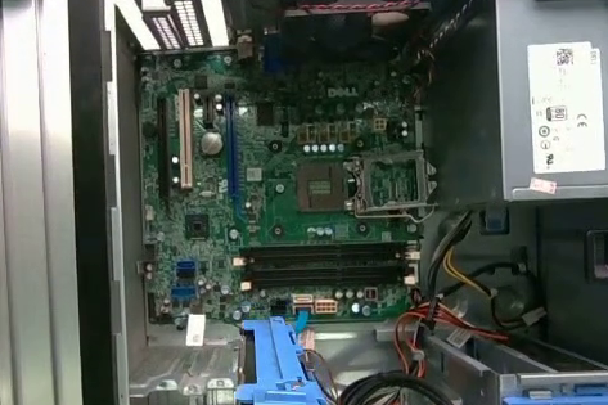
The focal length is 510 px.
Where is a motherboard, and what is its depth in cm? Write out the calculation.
Pixel: (288, 184)
Opposite edges: (141, 189), (431, 184)
Span in pixels = √((431 - 141)² + (189 - 184)²) = 290 px
Real span ≈ 24.9 cm
Depth = focal length × real span / span in pixels = 510 × 24.9 / 290 = 43.8 cm
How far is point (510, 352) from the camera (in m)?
0.382
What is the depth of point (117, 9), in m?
0.364
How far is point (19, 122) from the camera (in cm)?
47.6
